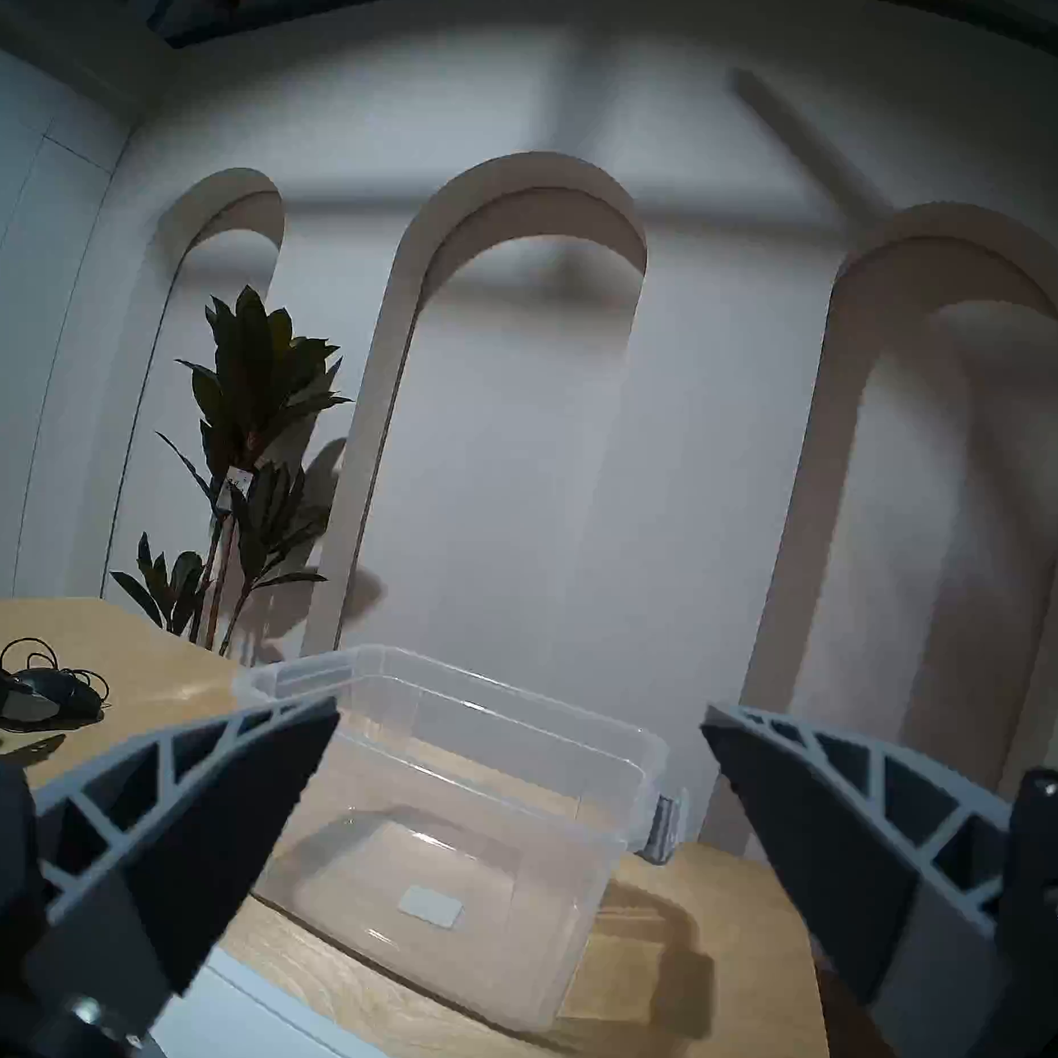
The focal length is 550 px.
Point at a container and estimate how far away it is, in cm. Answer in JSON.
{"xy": [470, 811], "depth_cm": 29.2}
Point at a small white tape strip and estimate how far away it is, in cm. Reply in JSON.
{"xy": [429, 905], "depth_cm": 31.2}
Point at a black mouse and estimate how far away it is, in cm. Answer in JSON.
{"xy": [80, 705], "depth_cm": 51.6}
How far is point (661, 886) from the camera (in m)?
0.50
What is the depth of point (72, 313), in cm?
223.9
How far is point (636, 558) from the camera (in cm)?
145.0
